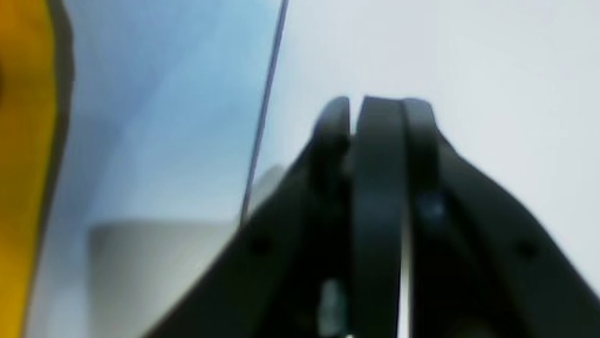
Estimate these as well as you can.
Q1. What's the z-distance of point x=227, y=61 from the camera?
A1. 18.0cm

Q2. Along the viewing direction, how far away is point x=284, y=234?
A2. 8.5cm

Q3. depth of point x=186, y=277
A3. 18.6cm

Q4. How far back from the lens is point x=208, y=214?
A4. 18.5cm

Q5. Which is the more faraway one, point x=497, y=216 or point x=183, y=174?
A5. point x=183, y=174

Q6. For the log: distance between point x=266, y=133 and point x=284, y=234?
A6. 10.1cm

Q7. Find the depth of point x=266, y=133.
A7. 18.4cm

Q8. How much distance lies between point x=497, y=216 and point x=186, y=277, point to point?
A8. 12.0cm

